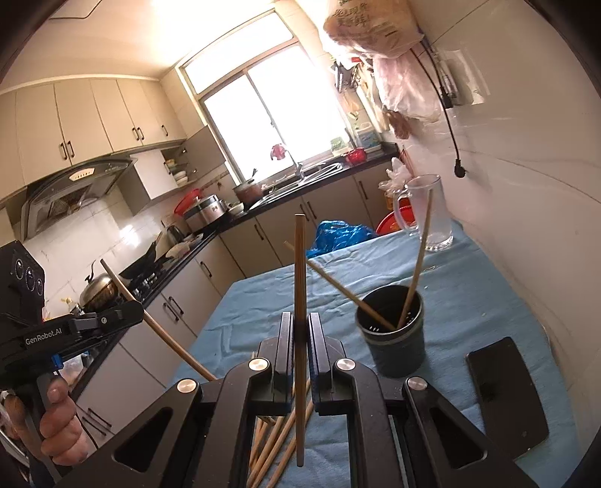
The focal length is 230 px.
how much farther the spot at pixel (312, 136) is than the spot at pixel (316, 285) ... 4.1 ft.
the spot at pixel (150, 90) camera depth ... 4.7 ft.
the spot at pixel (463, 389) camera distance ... 0.6 ft.
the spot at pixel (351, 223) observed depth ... 4.9 ft.
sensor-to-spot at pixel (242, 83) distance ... 5.3 ft.
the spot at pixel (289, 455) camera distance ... 0.7 ft.
